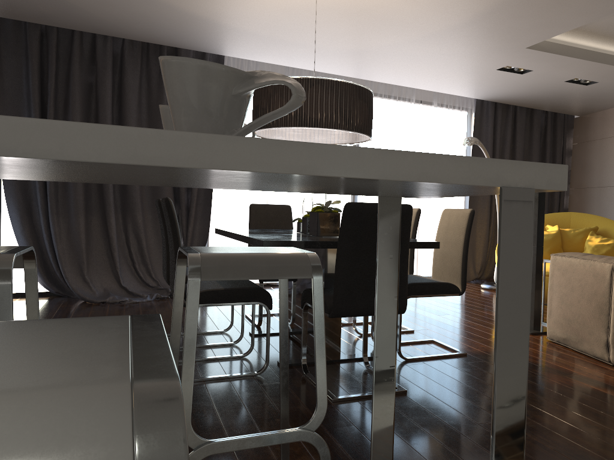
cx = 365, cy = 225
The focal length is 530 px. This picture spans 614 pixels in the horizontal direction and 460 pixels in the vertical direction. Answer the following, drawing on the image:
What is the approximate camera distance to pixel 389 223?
4.57 feet

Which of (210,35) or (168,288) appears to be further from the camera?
(168,288)

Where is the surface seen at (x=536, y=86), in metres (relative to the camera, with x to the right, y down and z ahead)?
(2.07, -1.66, 6.34)

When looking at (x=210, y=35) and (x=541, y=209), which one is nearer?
(x=541, y=209)

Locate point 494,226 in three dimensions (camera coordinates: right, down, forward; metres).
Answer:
(1.89, 0.03, 7.66)

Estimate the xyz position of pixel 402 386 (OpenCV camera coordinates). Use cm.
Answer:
(20, 86, 281)

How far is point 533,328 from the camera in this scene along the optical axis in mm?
4235

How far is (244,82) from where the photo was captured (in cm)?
74

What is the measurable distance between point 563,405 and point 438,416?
0.68m

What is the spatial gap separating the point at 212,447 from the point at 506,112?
279 inches

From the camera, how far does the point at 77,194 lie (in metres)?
4.97

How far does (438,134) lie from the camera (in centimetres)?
741

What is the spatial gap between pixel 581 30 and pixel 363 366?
3.82m

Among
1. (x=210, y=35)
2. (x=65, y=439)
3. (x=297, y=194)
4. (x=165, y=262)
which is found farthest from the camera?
(x=297, y=194)

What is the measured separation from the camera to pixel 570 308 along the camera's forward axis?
3612mm

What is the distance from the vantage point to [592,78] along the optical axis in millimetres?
5912

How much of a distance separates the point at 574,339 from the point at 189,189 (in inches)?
161

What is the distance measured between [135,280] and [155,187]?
0.97 metres

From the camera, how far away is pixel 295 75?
6364mm

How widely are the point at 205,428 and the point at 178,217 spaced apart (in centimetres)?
390

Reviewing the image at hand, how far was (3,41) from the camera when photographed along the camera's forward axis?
4797 millimetres

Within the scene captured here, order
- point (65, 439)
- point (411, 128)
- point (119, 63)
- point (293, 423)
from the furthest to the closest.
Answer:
point (411, 128) → point (119, 63) → point (293, 423) → point (65, 439)

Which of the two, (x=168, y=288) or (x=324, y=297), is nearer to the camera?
(x=324, y=297)
